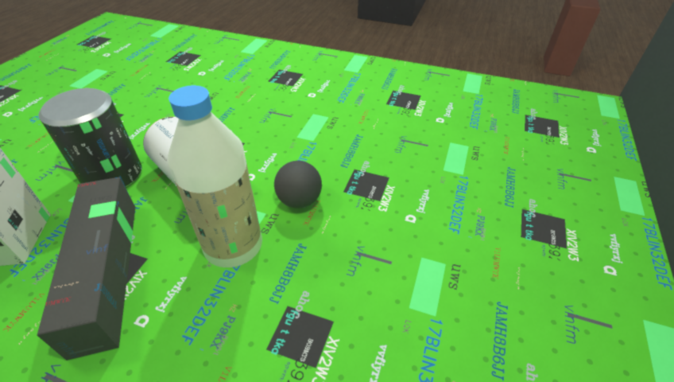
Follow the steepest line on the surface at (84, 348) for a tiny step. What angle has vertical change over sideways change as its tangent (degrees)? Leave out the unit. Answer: 90
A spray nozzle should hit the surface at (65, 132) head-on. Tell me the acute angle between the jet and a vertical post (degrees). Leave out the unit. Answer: 90
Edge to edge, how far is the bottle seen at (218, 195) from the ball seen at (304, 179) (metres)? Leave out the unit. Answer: 0.035
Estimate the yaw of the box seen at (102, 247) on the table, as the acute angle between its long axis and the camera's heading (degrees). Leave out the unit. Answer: 15
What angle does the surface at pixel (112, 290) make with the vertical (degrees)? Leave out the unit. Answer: 0
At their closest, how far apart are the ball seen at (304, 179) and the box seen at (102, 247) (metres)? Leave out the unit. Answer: 0.165
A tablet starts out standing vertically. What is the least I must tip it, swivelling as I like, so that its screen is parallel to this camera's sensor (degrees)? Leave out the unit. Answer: 45
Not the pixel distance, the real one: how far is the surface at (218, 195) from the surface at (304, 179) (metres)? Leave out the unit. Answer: 0.118
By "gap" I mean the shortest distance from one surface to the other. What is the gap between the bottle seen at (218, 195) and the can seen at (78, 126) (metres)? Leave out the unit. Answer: 0.139
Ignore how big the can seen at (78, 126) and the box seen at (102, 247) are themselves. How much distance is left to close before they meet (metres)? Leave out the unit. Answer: 0.030
